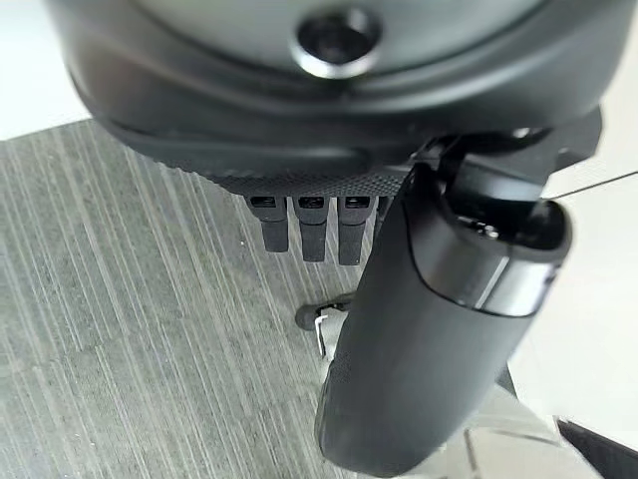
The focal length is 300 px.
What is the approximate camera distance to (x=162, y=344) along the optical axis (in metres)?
0.54

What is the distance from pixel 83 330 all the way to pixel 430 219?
0.66m

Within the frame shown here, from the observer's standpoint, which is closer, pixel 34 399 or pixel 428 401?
pixel 428 401

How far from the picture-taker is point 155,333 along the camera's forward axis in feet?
1.76

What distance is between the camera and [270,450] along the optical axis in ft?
1.86

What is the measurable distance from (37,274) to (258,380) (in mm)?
418

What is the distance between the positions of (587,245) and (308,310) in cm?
44.7

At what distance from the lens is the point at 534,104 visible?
0.149ft

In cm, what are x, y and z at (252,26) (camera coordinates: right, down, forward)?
(-1.0, -2.8, 3.8)

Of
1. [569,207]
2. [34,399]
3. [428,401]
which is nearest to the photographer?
[428,401]

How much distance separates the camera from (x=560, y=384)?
537 millimetres

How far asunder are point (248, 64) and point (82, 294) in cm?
64.3

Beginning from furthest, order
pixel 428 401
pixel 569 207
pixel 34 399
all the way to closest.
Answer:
pixel 34 399 > pixel 569 207 > pixel 428 401

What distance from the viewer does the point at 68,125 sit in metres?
0.51

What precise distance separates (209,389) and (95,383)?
19.2 cm

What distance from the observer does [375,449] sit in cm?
7.5

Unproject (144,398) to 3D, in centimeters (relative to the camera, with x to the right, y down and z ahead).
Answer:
(-33.6, 26.1, 53.4)

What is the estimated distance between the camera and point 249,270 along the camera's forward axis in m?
0.56

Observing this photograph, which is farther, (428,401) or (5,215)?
(5,215)

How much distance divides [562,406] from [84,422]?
0.85 metres

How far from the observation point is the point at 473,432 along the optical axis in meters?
0.09

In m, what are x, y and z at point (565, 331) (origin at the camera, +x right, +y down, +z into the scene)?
(0.380, 0.132, 0.496)

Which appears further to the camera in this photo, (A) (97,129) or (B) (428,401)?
(A) (97,129)
